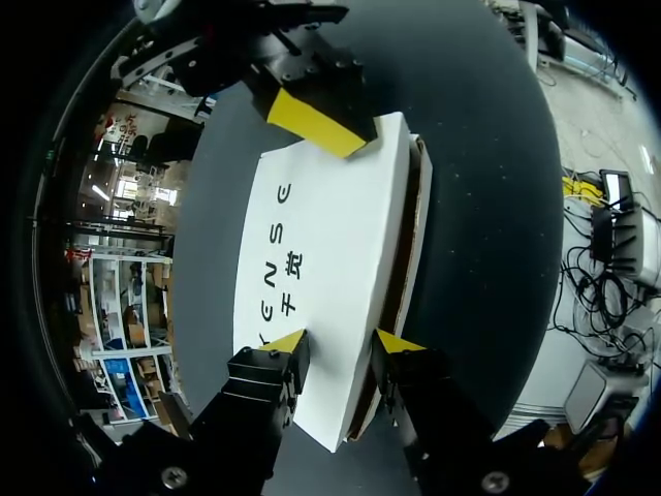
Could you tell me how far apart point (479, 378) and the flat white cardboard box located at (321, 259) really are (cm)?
About 13.2 cm apart.
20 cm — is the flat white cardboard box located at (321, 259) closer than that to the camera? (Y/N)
Y
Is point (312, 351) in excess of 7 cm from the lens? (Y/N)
Y
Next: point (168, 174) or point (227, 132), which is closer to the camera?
That would be point (227, 132).
